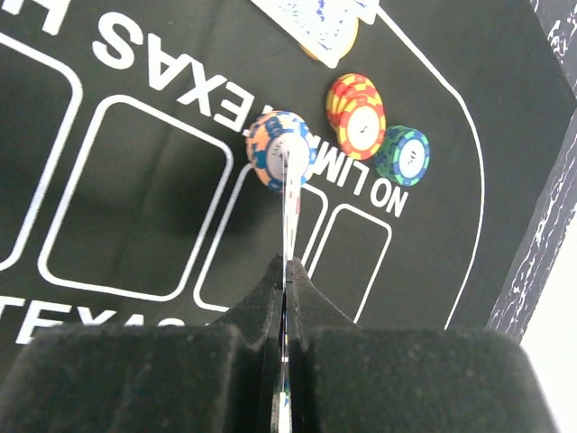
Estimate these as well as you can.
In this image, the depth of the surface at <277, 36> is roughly 0.20 metres.
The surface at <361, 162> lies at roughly 0.26 metres from the camera.
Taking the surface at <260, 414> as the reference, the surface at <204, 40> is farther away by 0.12 metres.
